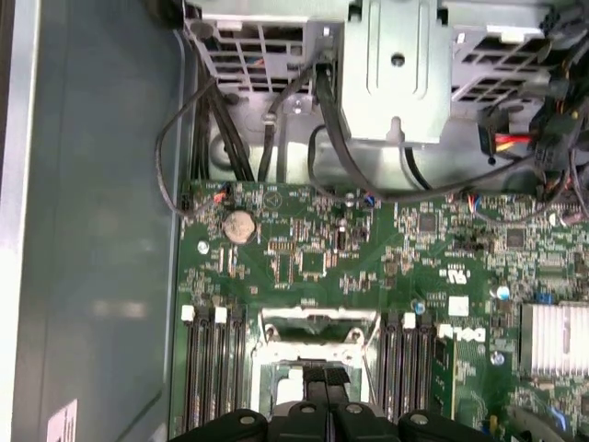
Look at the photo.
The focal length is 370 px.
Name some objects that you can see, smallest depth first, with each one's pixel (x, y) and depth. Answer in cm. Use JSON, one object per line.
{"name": "silver metal bracket", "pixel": [397, 62], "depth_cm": 16.0}
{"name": "black cable", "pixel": [330, 114], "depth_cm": 16.6}
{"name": "black cable", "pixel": [306, 75], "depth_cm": 21.2}
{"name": "black cable", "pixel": [506, 155], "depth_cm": 22.1}
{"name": "silver heat sink", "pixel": [555, 340], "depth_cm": 22.4}
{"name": "black cable", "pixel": [198, 94], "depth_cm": 22.5}
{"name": "black cable", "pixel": [515, 95], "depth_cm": 22.5}
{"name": "black cable", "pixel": [576, 184], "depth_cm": 22.7}
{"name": "black memory module slot", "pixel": [237, 321], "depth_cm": 22.7}
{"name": "black cable", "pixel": [562, 183], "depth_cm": 22.7}
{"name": "black memory module slot", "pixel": [426, 334], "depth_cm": 22.9}
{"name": "silver coin cell battery", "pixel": [239, 226], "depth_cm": 23.4}
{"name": "green circuit board", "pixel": [269, 247], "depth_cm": 23.9}
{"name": "black cable", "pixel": [409, 157], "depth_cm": 24.4}

